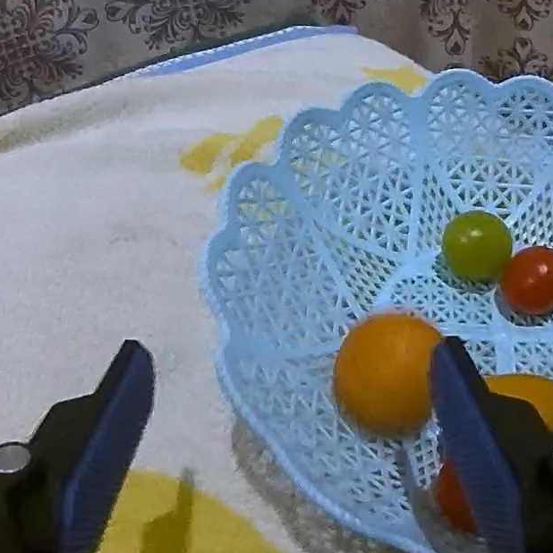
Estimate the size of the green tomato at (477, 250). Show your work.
Real span ~ 2.8 cm
Edge pixels: (477, 211), (477, 281)
Span in pixels = 281 - 211 = 70 px
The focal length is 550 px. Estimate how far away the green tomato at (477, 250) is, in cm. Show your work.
Distance from the camera = focal length * real span / span in pixels = 550 * 2.8 / 70 = 22.0 cm
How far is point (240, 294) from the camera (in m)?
0.17
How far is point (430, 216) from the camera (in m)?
0.25
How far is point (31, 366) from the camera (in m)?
0.21
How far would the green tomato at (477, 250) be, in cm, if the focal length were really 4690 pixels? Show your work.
Distance from the camera = focal length * real span / span in pixels = 4690 * 2.8 / 70 = 187.6 cm
